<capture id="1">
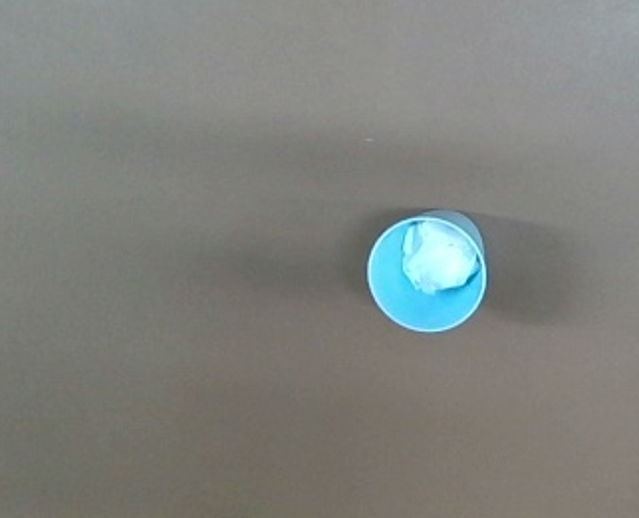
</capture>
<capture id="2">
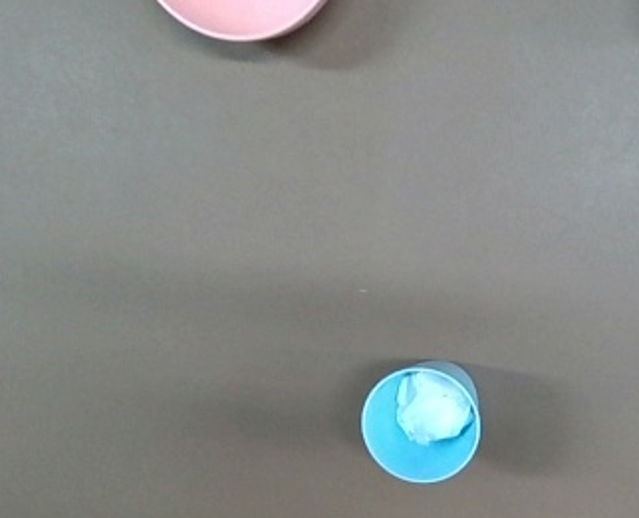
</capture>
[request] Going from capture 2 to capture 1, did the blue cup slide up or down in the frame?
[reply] up
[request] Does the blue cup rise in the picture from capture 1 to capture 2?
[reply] no
